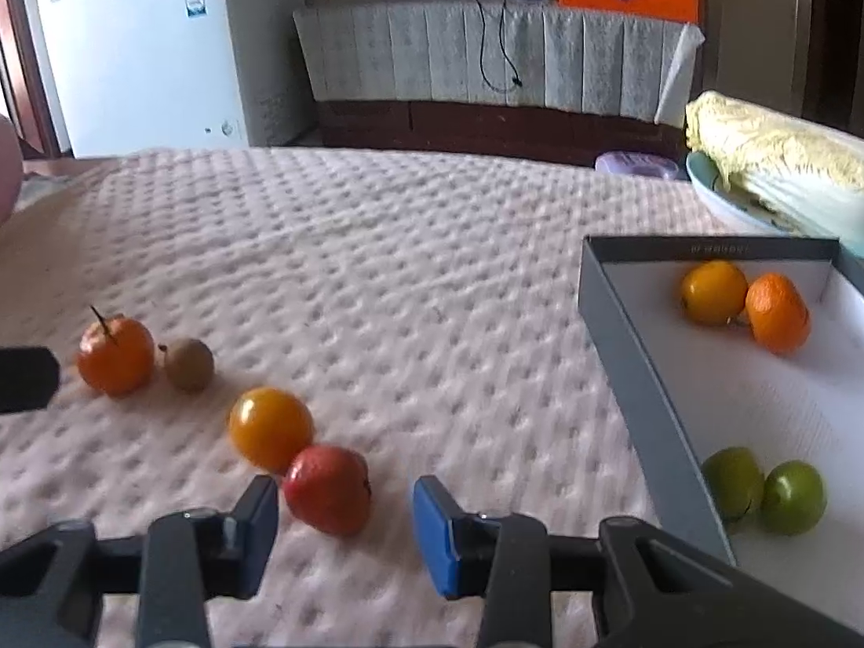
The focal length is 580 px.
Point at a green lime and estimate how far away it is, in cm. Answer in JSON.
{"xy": [796, 500], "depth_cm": 14.8}
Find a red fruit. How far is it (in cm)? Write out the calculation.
Pixel: (329, 482)
Edge pixels: (318, 530), (339, 447)
Apparent size = √((339 − 318)² + (530 − 447)²) = 86 px
Real size ≈ 2.9 cm
Depth = focal length × real size ÷ apparent size = 580 × 2.9 ÷ 86 = 19.6 cm
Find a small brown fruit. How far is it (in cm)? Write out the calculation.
Pixel: (185, 362)
Edge pixels: (184, 339), (192, 393)
Apparent size = √((192 − 184)² + (393 − 339)²) = 55 px
Real size ≈ 2.5 cm
Depth = focal length × real size ÷ apparent size = 580 × 2.5 ÷ 55 = 26.4 cm
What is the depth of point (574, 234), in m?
0.352
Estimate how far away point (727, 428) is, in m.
0.205
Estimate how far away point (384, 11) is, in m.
1.526
